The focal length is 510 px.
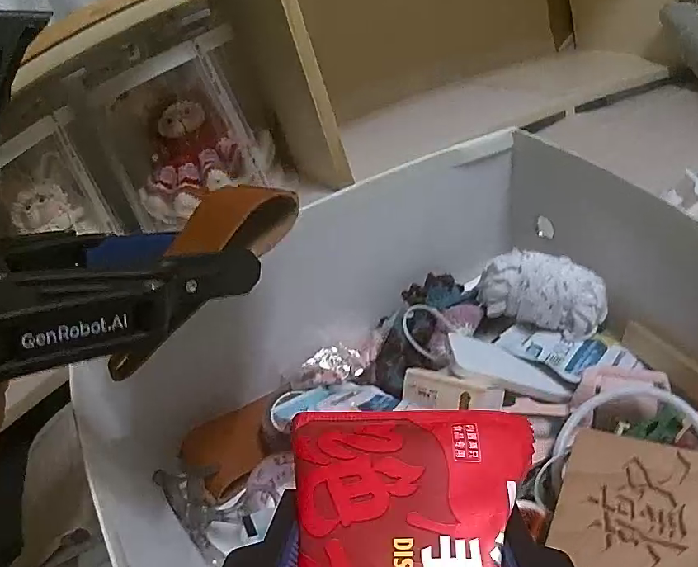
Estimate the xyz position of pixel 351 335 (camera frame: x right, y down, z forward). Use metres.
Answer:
(0.002, 0.035, 0.338)

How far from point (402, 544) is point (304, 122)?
489 mm

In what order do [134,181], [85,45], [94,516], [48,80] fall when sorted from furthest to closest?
[134,181] → [48,80] → [85,45] → [94,516]

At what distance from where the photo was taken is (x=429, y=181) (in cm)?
31.1

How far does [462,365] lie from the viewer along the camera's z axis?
0.259 metres

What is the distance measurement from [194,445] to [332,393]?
95 mm

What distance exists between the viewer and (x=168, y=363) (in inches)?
10.80

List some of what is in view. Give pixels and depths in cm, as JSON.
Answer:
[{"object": "wooden tag", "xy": [635, 510], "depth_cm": 16.9}, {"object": "case", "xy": [235, 217], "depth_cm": 21.4}, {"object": "red glove packet", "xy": [408, 547], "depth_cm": 8.9}]

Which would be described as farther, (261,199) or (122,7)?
(122,7)

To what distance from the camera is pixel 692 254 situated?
23.1 cm

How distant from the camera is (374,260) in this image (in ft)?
1.048

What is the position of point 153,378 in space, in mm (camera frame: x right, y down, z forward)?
(-112, 50, 272)

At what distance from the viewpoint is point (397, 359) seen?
29.2 cm

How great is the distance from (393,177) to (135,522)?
0.745 feet

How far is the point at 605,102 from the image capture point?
2.220 feet

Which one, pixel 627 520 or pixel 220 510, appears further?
pixel 220 510

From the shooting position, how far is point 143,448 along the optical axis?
265 millimetres

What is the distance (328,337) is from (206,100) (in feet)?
1.188
